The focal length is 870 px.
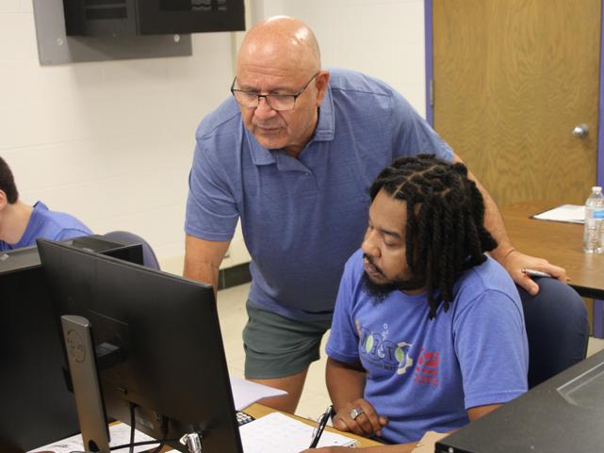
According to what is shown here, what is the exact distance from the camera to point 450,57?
432 cm

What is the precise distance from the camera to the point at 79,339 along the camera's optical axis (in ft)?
4.35

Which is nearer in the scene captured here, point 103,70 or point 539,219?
point 539,219

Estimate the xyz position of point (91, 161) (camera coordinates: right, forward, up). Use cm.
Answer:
(-103, 431, 32)

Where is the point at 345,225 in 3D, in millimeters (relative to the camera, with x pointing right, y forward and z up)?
(107, 2130, 2)

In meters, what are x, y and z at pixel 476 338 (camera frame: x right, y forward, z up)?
(0.31, 1.55, -0.20)

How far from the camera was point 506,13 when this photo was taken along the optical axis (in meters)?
4.06

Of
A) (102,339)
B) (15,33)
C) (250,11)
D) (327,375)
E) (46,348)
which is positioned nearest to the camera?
(102,339)

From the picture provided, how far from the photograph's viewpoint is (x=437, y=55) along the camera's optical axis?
4379 mm

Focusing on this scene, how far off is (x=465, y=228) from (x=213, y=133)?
721 millimetres

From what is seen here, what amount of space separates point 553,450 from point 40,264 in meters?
1.04

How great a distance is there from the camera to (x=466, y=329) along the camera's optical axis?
1565mm

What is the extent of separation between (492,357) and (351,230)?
2.28 feet

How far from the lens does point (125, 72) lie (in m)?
4.38

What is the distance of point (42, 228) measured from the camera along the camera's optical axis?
7.88 feet

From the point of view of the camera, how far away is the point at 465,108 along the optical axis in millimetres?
4320

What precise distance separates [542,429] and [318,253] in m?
1.34

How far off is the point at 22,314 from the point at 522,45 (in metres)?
3.07

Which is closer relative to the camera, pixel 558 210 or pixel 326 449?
pixel 326 449

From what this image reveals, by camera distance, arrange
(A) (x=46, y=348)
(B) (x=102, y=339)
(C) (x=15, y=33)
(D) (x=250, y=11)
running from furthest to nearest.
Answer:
(D) (x=250, y=11) > (C) (x=15, y=33) > (A) (x=46, y=348) > (B) (x=102, y=339)

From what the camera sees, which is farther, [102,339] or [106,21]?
[106,21]

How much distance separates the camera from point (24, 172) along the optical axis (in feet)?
13.3

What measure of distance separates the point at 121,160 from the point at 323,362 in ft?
4.96
